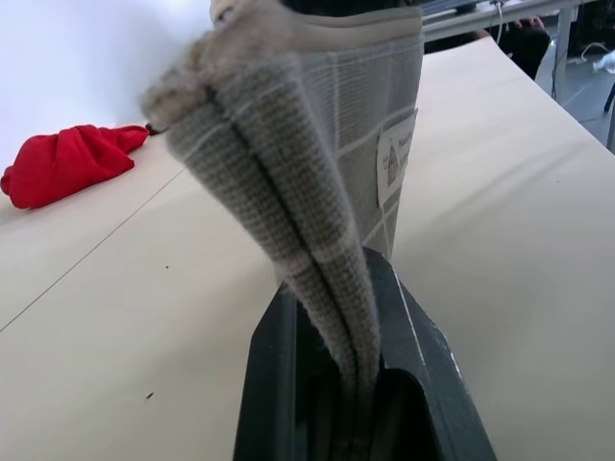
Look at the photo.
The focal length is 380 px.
Estimate the camera's range to pixel (257, 357). Report lengths in metres.
=> 0.061
How far does pixel (352, 447) lie from the point of view of this shot? Report lengths in metres.
=> 0.064
How far back from the lens is pixel (373, 67)? Report lengths in metres.
=> 0.098
Range to pixel (337, 341)? Report lengths in metres.
=> 0.061
